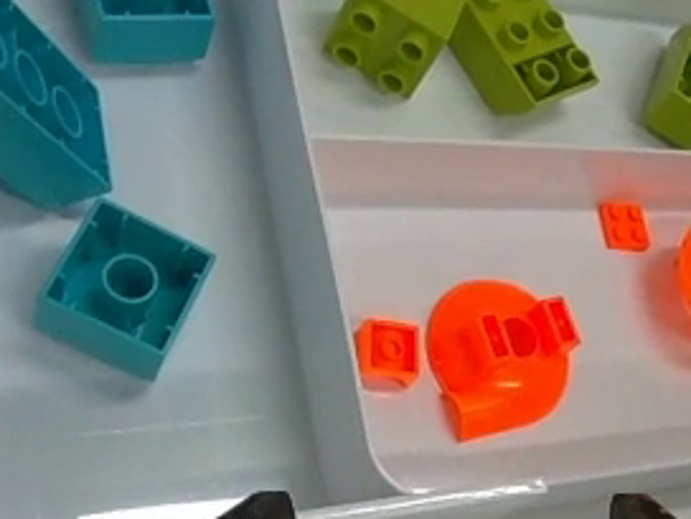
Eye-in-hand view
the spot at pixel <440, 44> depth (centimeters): 30.5
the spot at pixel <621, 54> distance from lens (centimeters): 37.3
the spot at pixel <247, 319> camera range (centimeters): 28.1
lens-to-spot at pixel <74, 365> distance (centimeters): 26.2
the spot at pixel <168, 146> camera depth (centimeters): 29.8
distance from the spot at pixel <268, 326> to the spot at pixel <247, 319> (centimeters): 0.6
